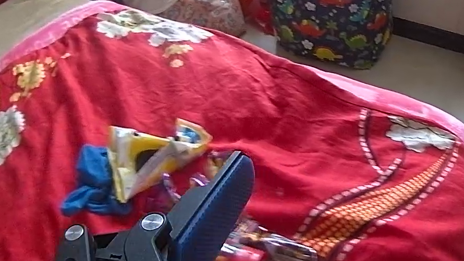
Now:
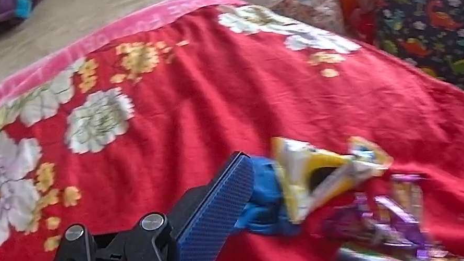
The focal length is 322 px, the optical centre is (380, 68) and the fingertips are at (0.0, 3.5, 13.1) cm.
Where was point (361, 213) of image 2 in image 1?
[167, 189]
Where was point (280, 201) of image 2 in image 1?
[111, 183]
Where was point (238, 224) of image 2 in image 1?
[78, 204]
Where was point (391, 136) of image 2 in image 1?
[221, 116]
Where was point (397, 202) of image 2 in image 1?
[207, 178]
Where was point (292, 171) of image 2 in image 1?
[119, 155]
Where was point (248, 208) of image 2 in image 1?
[86, 190]
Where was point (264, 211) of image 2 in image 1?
[98, 192]
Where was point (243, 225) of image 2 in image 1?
[82, 205]
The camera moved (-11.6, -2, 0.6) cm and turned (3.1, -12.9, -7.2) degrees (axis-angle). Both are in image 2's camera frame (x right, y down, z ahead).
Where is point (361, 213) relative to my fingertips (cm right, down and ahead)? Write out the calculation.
Match in image 1: (167, 189)
Lens distortion: too large to triangulate
Depth by eye ~ 21.9 cm
Right of the camera ~ -1.4 cm
Down from the camera ~ 10.7 cm
Offset = (right, down, depth) - fingertips = (-1.4, 10.7, 21.9) - (0.0, 3.5, 13.1) = (-1.4, 7.2, 8.8) cm
Would closing now pinch that exact spot? no
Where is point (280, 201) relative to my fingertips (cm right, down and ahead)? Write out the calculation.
Match in image 1: (111, 183)
Lens distortion: too large to triangulate
Depth by eye ~ 22.2 cm
Right of the camera ~ -7.6 cm
Down from the camera ~ 10.2 cm
Offset = (right, down, depth) - fingertips = (-7.6, 10.2, 22.2) - (0.0, 3.5, 13.1) = (-7.6, 6.7, 9.1) cm
Would closing now pinch that exact spot? no
